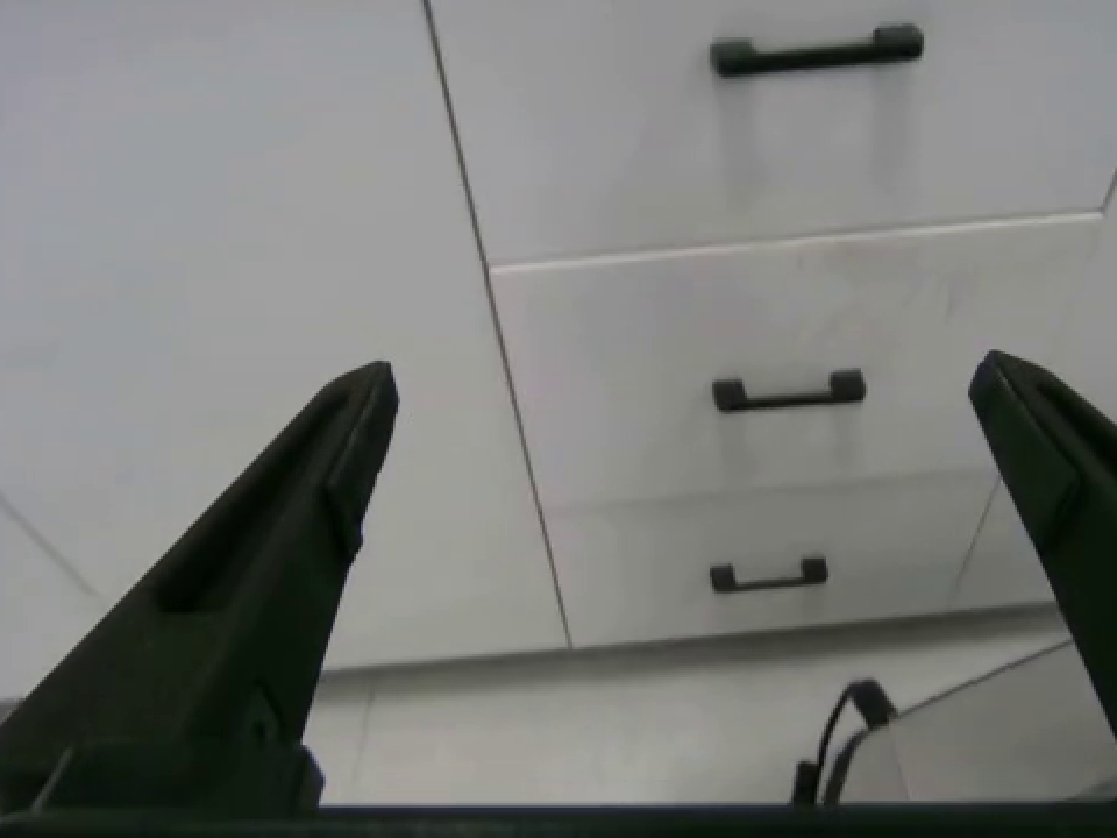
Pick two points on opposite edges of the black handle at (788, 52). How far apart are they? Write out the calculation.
True span ≈ 10.2 cm
Edges: (711, 60), (921, 41)
Apparent span = √((921 - 711)² + (60 - 41)²) = 211 px
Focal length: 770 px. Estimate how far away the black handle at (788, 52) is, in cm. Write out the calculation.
Depth = focal length · true span / apparent span = 770 · 10.2 / 211 = 37.2 cm
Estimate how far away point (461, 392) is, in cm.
49.1
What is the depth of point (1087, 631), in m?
0.099
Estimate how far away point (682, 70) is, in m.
0.380
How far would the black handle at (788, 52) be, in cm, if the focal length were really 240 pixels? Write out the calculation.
Depth = focal length · true span / apparent span = 240 · 10.2 / 211 = 11.6 cm
